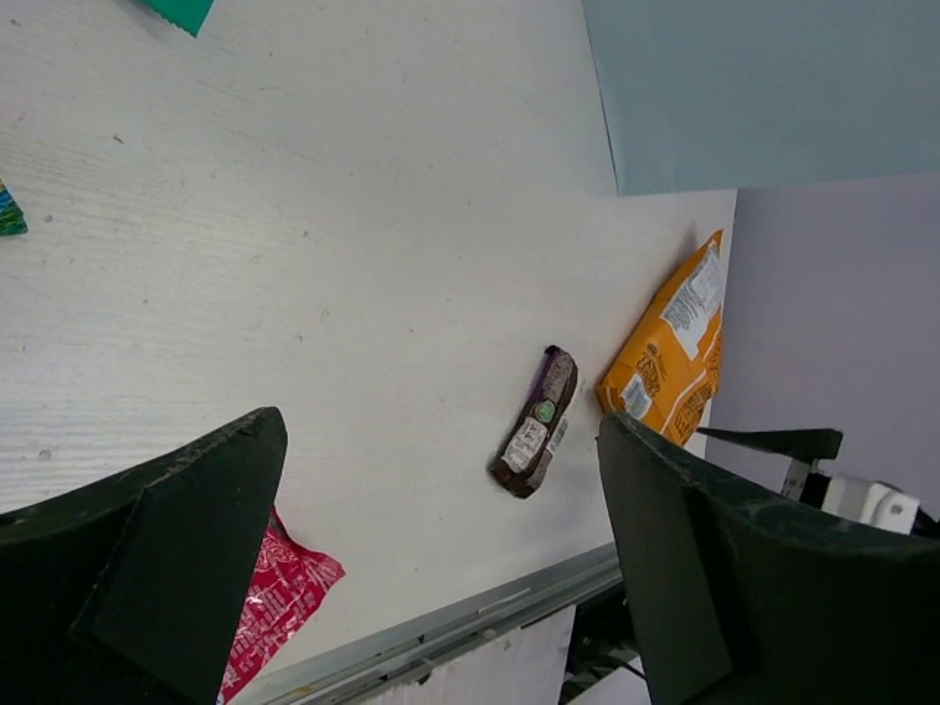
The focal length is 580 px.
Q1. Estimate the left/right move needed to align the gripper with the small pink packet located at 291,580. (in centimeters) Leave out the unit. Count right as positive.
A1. -8.0

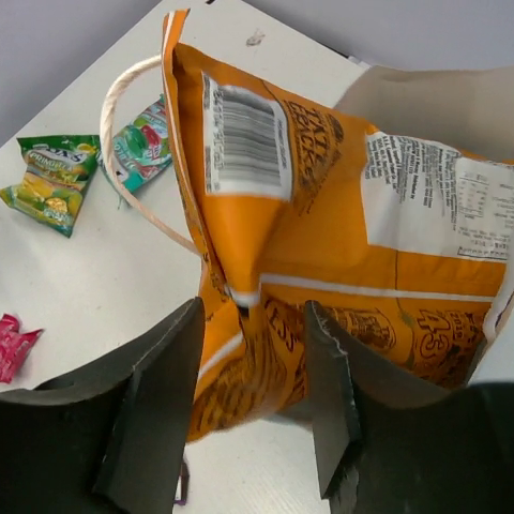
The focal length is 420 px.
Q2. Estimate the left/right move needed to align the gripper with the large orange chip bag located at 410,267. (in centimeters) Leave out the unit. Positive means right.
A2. +7.5

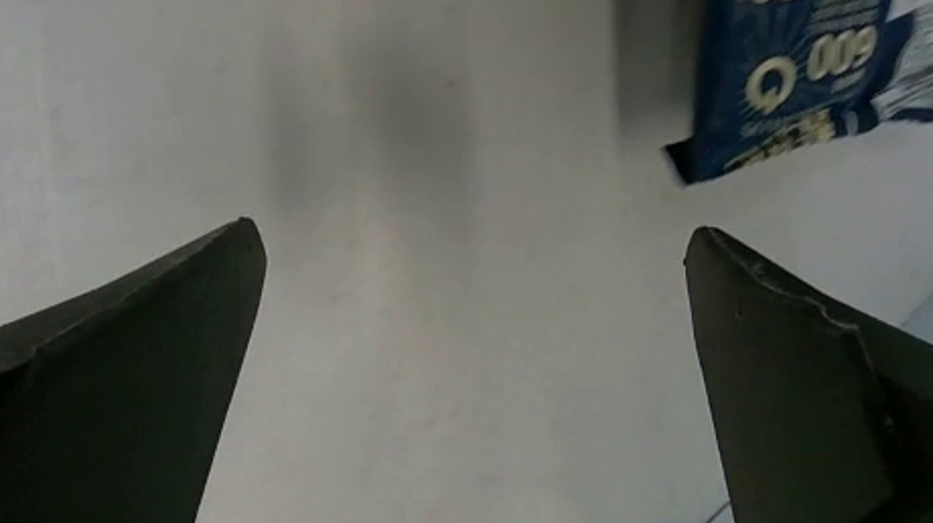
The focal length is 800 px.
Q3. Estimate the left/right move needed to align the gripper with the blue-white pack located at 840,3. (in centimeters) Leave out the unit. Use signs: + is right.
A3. +9.9

